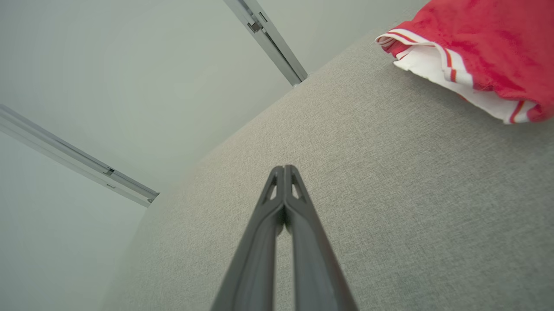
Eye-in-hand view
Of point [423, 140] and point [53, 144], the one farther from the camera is point [53, 144].
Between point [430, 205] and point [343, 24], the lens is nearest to point [430, 205].
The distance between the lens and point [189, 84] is 817 mm.
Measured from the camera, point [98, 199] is 972 mm away.
